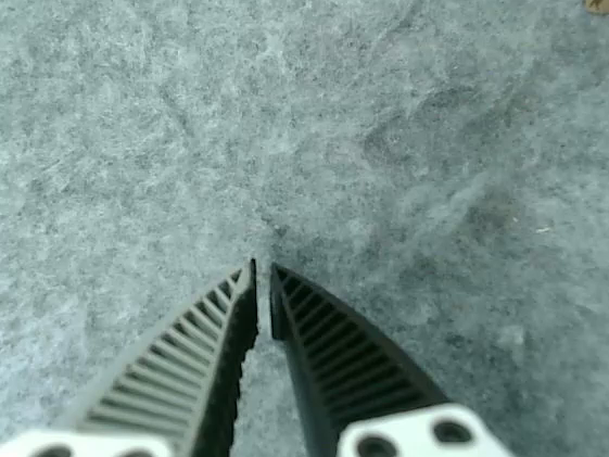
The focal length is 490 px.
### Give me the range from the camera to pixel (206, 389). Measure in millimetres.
Approximately 92 mm.

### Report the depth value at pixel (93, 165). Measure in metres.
Approximately 0.165 m.

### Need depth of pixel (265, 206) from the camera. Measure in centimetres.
Approximately 15.8 cm.

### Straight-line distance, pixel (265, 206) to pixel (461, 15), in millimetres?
Approximately 91 mm.

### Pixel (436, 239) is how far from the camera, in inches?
Approximately 6.0 in.

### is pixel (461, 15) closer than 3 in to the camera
No.

